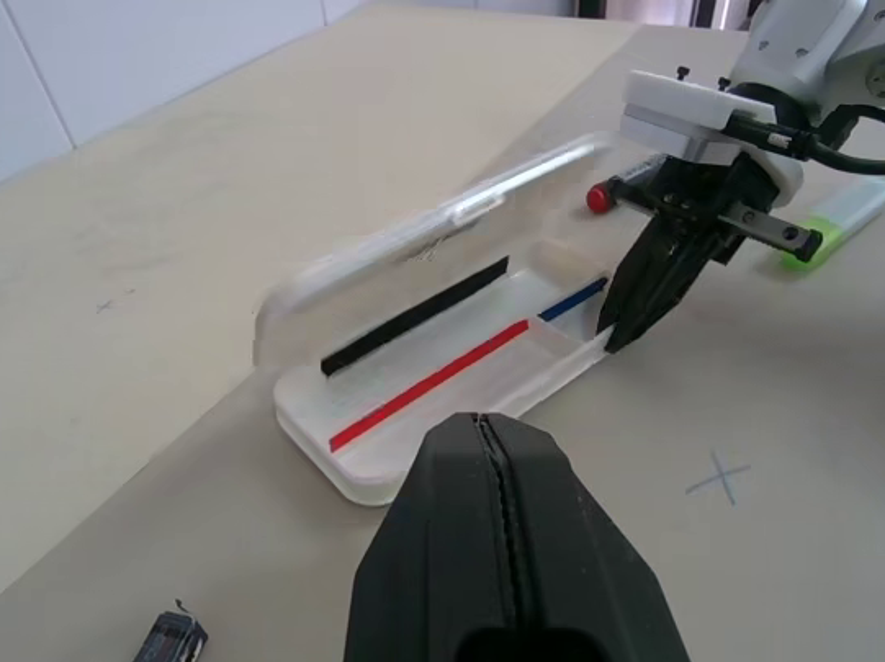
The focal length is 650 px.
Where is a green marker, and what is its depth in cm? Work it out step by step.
Location: (838, 216)
Opposite edges: (822, 203), (850, 235)
Apparent size = sqrt((850 - 822)**2 + (235 - 203)**2) = 43 px
Physical size ~ 2.9 cm
Depth = focal length * physical size / apparent size = 650 * 2.9 / 43 = 43.8 cm
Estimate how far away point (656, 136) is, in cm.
31.1
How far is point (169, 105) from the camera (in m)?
0.748
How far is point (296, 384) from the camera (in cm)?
35.2
